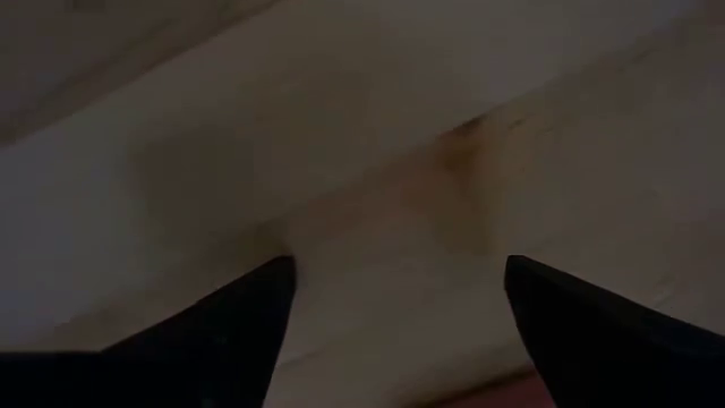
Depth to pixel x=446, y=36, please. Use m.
0.09 metres
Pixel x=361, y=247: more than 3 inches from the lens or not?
yep
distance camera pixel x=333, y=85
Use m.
0.09 metres
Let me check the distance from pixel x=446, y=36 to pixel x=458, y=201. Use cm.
5 centimetres
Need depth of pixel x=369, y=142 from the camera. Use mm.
101 millimetres
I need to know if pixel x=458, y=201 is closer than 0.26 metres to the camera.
yep
